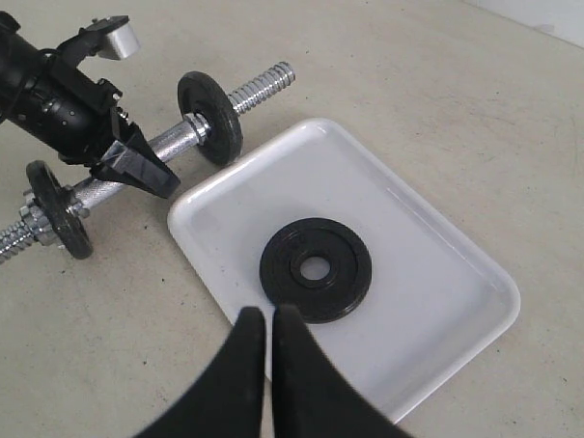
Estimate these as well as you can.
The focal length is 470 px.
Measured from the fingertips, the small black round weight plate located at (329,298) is 25.8 cm away.
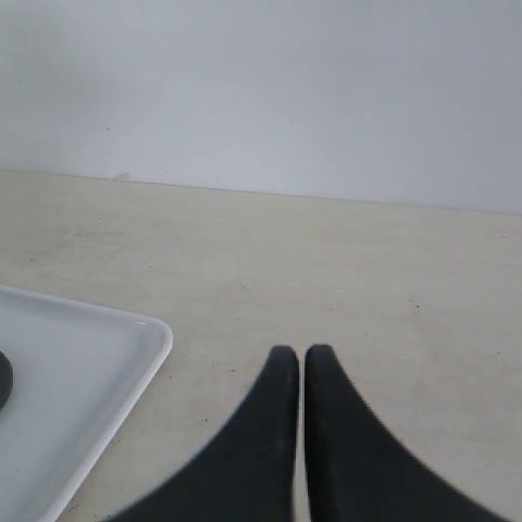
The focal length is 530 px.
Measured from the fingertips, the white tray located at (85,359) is 31.3 cm away.
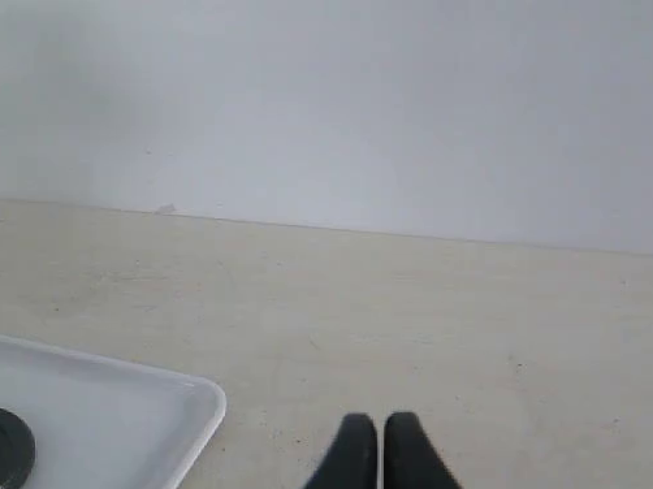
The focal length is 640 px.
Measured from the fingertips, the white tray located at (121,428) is 31.3 cm away.
